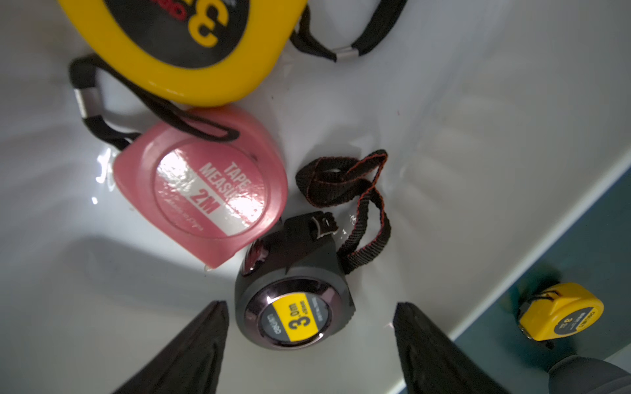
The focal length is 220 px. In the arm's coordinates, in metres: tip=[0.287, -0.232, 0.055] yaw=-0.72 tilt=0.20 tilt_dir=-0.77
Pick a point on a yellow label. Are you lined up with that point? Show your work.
Yellow label: pixel (293, 300)
Where the gripper would land: (310, 306)
Offset right in the picture ≈ -0.008 m
Offset up in the picture ≈ 0.004 m
Picture right, in the arm's axes = (cos(yaw), sin(yaw)) = (cos(-0.72), sin(-0.72)) = (0.752, -0.659)
Picture up, in the arm's axes = (-sin(yaw), cos(yaw)) = (0.659, 0.752)
Move = offset right × picture right + offset up × picture up = -0.008 × (0.752, -0.659) + 0.004 × (0.659, 0.752) = (-0.003, 0.008) m
New position = tip + move = (0.287, -0.232) + (-0.003, 0.008) = (0.284, -0.224) m
Length of the move = √((-0.003)² + 0.008²) = 0.009 m
Lined up (within 0.02 m)? 0.009 < 0.02, so yes
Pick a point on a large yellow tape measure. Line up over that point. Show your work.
Large yellow tape measure: pixel (177, 44)
Where the gripper would land: (310, 306)
Offset right in the picture ≈ -0.034 m
Offset up in the picture ≈ 0.094 m
Picture right, in the arm's axes = (cos(yaw), sin(yaw)) = (cos(-0.72), sin(-0.72)) = (0.752, -0.659)
Picture up, in the arm's axes = (-sin(yaw), cos(yaw)) = (0.659, 0.752)
Move = offset right × picture right + offset up × picture up = -0.034 × (0.752, -0.659) + 0.094 × (0.659, 0.752) = (0.036, 0.093) m
New position = tip + move = (0.287, -0.232) + (0.036, 0.093) = (0.323, -0.139) m
Length of the move = √(0.036² + 0.093²) = 0.100 m
Lined up to begin with (within 0.02 m)? 0.100 ≥ 0.02, so no
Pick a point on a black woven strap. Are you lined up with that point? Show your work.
Black woven strap: pixel (355, 191)
Where the gripper would land: (310, 306)
Offset right in the picture ≈ 0.029 m
Offset up in the picture ≈ 0.037 m
Picture right, in the arm's axes = (cos(yaw), sin(yaw)) = (cos(-0.72), sin(-0.72)) = (0.752, -0.659)
Picture up, in the arm's axes = (-sin(yaw), cos(yaw)) = (0.659, 0.752)
Move = offset right × picture right + offset up × picture up = 0.029 × (0.752, -0.659) + 0.037 × (0.659, 0.752) = (0.046, 0.009) m
New position = tip + move = (0.287, -0.232) + (0.046, 0.009) = (0.333, -0.223) m
Length of the move = √(0.046² + 0.009²) = 0.047 m
Lined up (within 0.02 m)? 0.047 ≥ 0.02, so no
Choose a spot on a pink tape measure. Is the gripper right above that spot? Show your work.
Pink tape measure: pixel (204, 187)
Where the gripper would land: (310, 306)
Offset right in the picture ≈ -0.038 m
Offset up in the picture ≈ 0.051 m
Picture right, in the arm's axes = (cos(yaw), sin(yaw)) = (cos(-0.72), sin(-0.72)) = (0.752, -0.659)
Picture up, in the arm's axes = (-sin(yaw), cos(yaw)) = (0.659, 0.752)
Move = offset right × picture right + offset up × picture up = -0.038 × (0.752, -0.659) + 0.051 × (0.659, 0.752) = (0.005, 0.063) m
New position = tip + move = (0.287, -0.232) + (0.005, 0.063) = (0.292, -0.169) m
Length of the move = √(0.005² + 0.063²) = 0.063 m
Lined up (within 0.02 m)? 0.063 ≥ 0.02, so no
